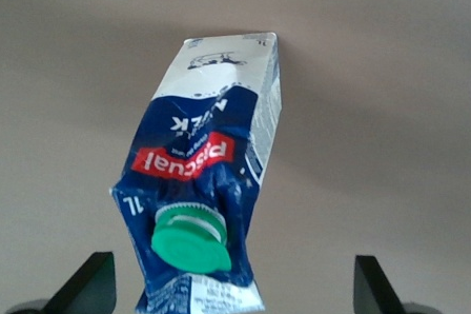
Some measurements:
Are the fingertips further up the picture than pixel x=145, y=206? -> No.
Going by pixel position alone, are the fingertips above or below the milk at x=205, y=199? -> The fingertips appear below the milk at x=205, y=199 in the picture.
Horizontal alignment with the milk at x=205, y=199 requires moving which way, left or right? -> I'd say left.
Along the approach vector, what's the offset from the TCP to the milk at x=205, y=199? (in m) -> 0.008 meters ahead.
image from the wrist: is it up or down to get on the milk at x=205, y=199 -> Shift up, then it points at the milk at x=205, y=199.
